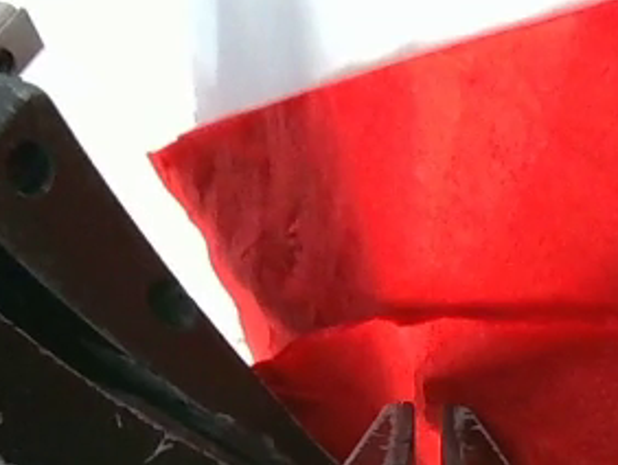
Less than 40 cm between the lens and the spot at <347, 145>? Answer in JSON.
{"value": true}

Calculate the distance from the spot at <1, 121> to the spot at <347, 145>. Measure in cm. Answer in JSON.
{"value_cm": 5.5}

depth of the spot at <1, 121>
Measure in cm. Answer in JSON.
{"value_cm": 13.4}

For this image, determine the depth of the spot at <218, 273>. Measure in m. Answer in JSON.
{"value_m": 0.221}

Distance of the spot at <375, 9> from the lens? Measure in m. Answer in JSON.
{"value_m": 0.136}

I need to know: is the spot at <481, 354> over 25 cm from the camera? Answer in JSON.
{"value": false}

